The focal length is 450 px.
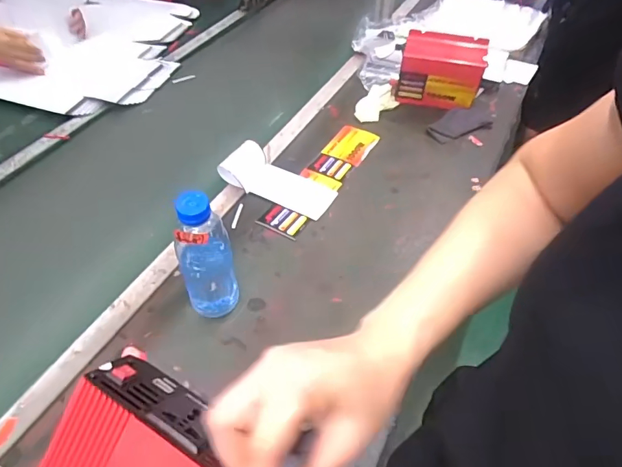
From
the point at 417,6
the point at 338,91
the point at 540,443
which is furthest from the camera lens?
the point at 417,6

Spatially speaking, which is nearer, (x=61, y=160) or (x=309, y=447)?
(x=309, y=447)

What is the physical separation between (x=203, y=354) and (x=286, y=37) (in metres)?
1.067

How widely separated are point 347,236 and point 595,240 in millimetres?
564

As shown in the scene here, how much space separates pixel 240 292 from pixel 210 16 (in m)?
0.943

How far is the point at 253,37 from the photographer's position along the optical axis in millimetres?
1273

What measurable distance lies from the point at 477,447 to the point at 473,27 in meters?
1.288

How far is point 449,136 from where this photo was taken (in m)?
0.947

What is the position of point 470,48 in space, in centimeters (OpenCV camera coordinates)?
(31.7, -36.8, 90.0)

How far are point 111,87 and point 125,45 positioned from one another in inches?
5.75

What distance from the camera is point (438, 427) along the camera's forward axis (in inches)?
13.11

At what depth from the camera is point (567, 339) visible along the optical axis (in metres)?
0.213

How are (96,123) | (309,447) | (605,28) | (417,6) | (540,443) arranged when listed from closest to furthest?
(540,443)
(309,447)
(96,123)
(605,28)
(417,6)

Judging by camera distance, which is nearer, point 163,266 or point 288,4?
point 163,266

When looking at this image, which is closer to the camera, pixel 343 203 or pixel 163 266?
pixel 163 266

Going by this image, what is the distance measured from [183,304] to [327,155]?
1.355 feet

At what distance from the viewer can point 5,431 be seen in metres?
0.547

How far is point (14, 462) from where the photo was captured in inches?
20.90

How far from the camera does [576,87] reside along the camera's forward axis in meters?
1.261

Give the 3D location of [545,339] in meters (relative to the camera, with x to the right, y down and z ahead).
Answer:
(0.114, 0.052, 0.226)

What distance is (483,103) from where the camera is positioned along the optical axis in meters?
1.020

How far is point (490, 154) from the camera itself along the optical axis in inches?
36.26

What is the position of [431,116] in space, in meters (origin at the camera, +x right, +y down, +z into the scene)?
(0.267, -0.261, 1.008)
